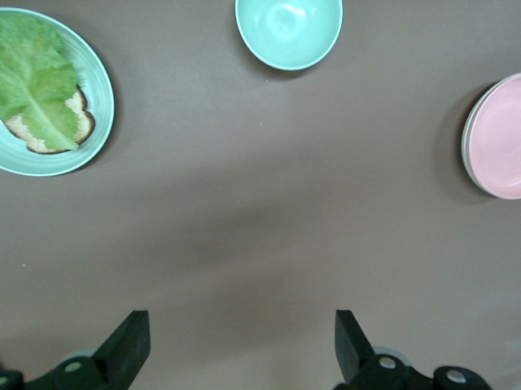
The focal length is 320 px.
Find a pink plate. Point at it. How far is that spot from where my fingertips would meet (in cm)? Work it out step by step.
Where the fingertips would meet: at (243, 317), depth ≈ 16.4 cm
Pink plate: at (498, 138), depth ≈ 51.4 cm
Ahead = object depth − fingertip depth = 51.4 − 16.4 = 35.0 cm
Right of the fingertips ≈ 39.8 cm
Down from the fingertips ≈ -16.1 cm
Distance = √(ahead² + right² + down²) = √(35.0² + 39.8² + (-16.1)²) = 55.4 cm
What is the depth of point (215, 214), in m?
0.48
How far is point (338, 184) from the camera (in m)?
0.50
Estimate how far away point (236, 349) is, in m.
0.55
